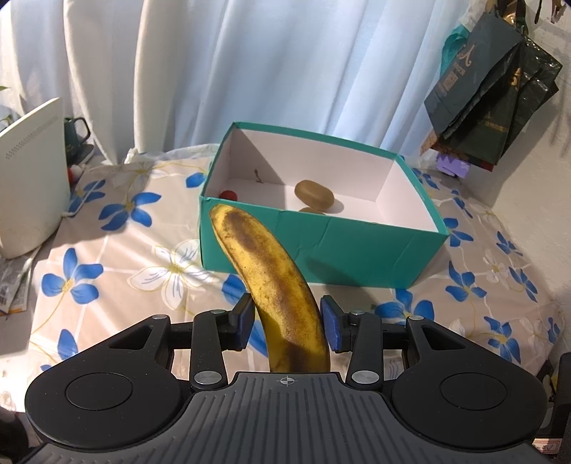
Tell me how far into the scene the teal cardboard box at (321, 246) sits, measured from the camera.
about 281 millimeters
how big is the fuzzy brown kiwi at (314, 195) lengthwise
about 67 millimeters
How wide must the gripper open to fit around the fuzzy brown kiwi at (314, 195)?
about 40 millimeters
Give me the range from the camera to the fuzzy brown kiwi at (314, 195).
about 412 millimeters
